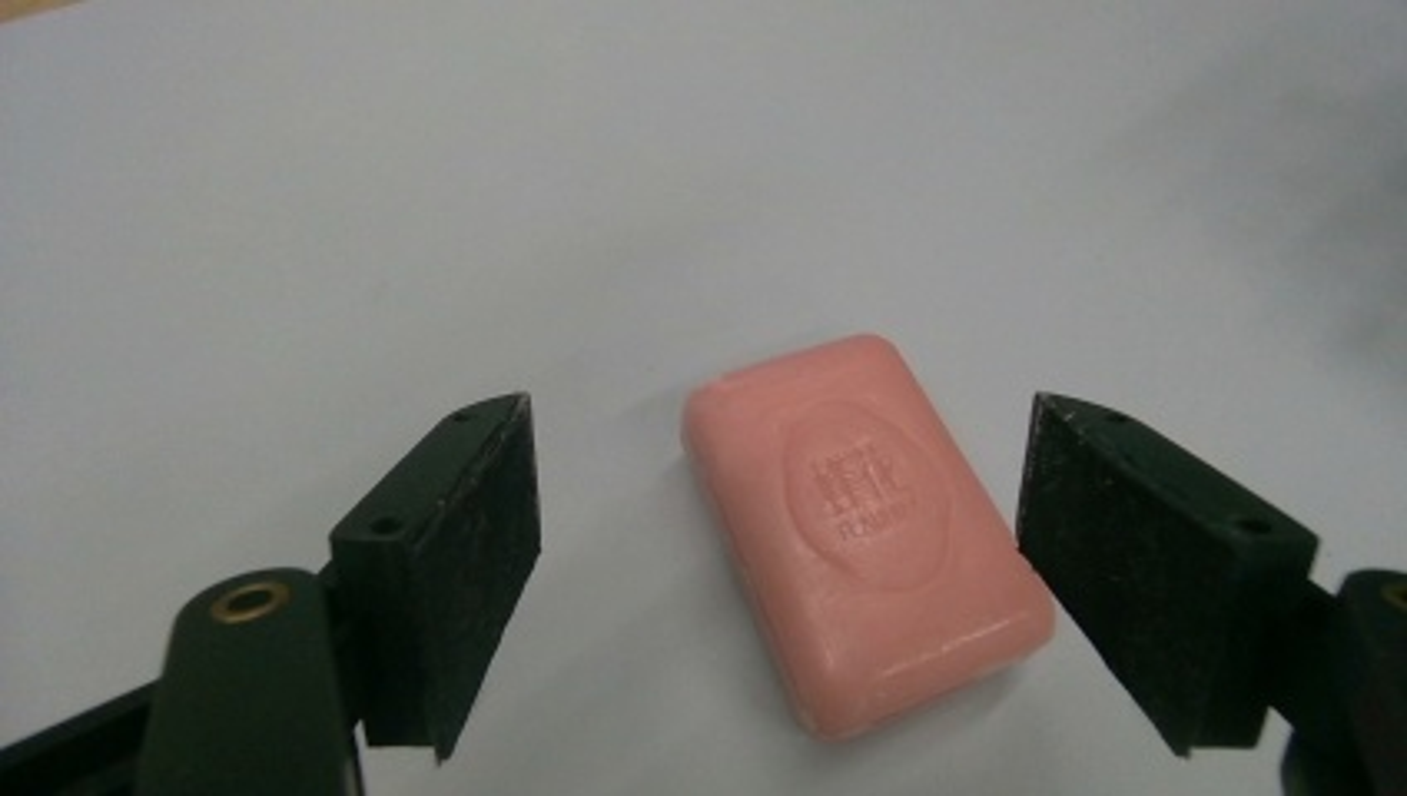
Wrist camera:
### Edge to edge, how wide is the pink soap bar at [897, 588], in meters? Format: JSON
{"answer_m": 0.052}

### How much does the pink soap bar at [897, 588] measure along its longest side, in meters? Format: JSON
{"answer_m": 0.074}

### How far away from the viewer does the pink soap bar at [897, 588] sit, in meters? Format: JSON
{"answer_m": 0.135}

